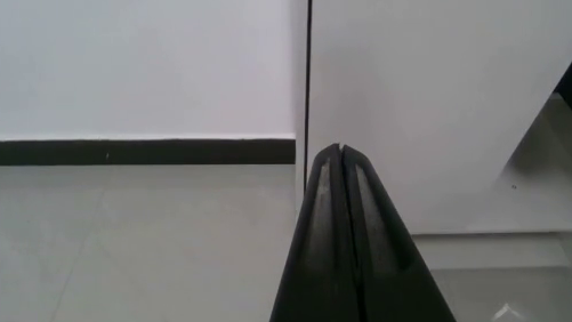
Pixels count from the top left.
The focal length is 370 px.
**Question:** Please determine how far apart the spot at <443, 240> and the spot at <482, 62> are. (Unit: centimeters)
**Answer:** ~39.0 centimetres

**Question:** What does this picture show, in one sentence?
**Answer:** It shows a closed dark gripper in front of plain pale surfaces divided by dark lines.

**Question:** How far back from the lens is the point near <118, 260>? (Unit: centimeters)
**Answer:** ~62.3 centimetres

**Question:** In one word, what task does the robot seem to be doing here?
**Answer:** Unclear

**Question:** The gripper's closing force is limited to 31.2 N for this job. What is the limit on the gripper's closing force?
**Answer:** The closing force is limited to 31.2 N.

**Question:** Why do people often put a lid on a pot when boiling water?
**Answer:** A lid traps heat, so the water boils sooner.

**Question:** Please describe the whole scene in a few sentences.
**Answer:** Dark gripper fingers point into the view from the bottom, pressed close together. Beyond them are plain white and pale grey surfaces, with a dark horizontal band on the left and a thin dark vertical line near the middle. A dark, shadowed area shows at the right edge.

